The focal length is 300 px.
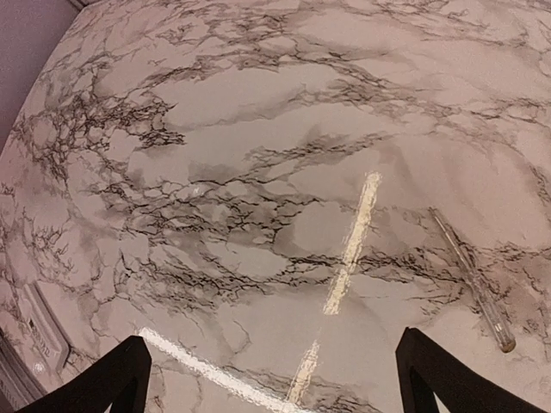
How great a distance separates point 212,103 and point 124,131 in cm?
12.5

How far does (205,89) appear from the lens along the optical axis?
0.307 metres

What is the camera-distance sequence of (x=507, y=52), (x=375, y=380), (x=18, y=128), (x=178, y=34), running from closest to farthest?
(x=375, y=380), (x=507, y=52), (x=178, y=34), (x=18, y=128)

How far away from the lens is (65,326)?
29.0 centimetres

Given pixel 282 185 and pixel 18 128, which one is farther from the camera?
pixel 18 128

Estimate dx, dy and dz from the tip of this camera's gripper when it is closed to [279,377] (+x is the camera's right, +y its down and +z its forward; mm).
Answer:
(6, 86, 115)

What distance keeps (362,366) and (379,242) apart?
0.096 meters

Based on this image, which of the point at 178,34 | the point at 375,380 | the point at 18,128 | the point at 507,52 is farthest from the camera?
the point at 18,128

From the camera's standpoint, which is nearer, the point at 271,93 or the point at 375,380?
the point at 375,380

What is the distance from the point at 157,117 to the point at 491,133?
346 mm

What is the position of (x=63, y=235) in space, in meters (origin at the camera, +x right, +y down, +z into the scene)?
(-0.270, 0.040, 0.325)

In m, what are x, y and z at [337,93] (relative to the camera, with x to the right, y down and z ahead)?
(0.064, -0.103, 0.257)

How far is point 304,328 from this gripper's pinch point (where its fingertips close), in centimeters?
13.1

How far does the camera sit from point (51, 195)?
356 millimetres

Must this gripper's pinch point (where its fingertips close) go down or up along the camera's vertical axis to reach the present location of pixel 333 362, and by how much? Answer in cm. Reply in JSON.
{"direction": "down", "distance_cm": 6.9}

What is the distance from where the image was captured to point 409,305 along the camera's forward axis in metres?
0.195

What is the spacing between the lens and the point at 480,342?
0.169 metres

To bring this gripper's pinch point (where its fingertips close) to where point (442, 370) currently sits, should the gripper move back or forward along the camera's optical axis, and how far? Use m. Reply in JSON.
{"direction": "back", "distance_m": 0.029}

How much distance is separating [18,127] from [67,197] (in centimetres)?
34.0

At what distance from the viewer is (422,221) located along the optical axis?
8.19 inches

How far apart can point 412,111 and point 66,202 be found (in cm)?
42.0

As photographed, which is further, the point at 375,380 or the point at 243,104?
the point at 243,104

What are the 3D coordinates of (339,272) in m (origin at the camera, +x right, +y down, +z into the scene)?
(0.054, 0.052, 0.218)

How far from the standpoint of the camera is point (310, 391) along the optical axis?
199mm

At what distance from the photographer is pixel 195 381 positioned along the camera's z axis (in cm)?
22.7

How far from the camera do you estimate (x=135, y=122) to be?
329mm

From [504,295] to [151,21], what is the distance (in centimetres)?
56.5
